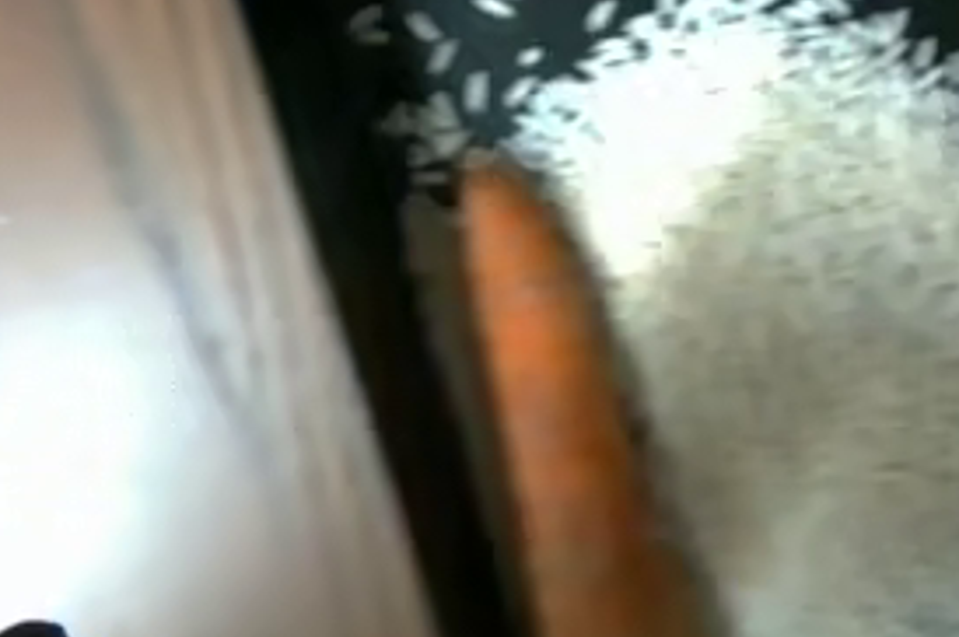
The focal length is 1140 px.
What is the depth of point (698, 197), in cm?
20.8
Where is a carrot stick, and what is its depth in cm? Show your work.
Pixel: (600, 593)
Edges: (514, 546), (660, 500)
Apparent span = √((660 − 514)² + (546 − 500)²) = 153 px
True span ≈ 2.7 cm
Depth = focal length × true span / apparent span = 1140 × 2.7 / 153 = 20.1 cm
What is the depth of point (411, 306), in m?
0.204
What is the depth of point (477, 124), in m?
0.207
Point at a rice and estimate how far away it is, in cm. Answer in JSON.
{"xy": [887, 418], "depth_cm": 21.2}
